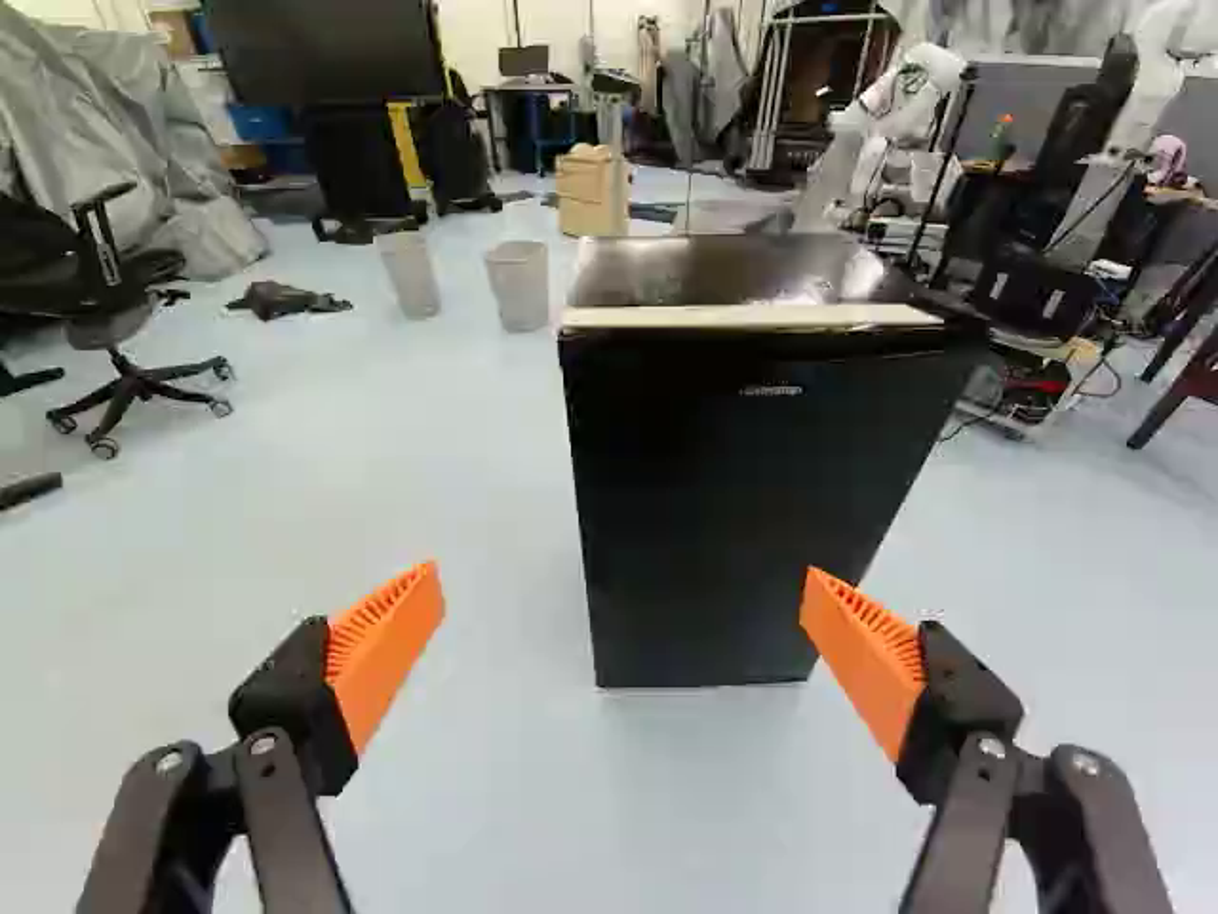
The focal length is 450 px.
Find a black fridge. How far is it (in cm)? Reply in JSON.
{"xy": [762, 496], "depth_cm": 62.5}
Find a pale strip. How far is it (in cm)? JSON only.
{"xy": [762, 317], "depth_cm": 51.9}
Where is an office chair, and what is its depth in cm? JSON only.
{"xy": [115, 307], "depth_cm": 146.5}
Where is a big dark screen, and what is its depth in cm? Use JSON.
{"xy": [326, 46], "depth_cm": 290.4}
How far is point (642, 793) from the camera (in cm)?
82.9
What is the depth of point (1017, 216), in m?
2.098
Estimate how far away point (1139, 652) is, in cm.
102.2
